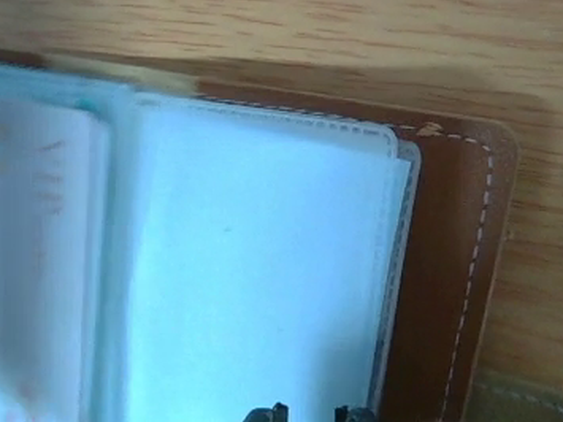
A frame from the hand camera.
- Depth reading at pixel (406, 321)?
Options: 17 centimeters | 10 centimeters | 29 centimeters | 6 centimeters
- 10 centimeters
- Pixel (406, 321) and pixel (225, 192): distance?
Options: 2 centimeters | 4 centimeters
- 4 centimeters
- From where the camera is, is pixel (7, 240) the more distant one compared to pixel (225, 192)?
Options: Yes | No
- Yes
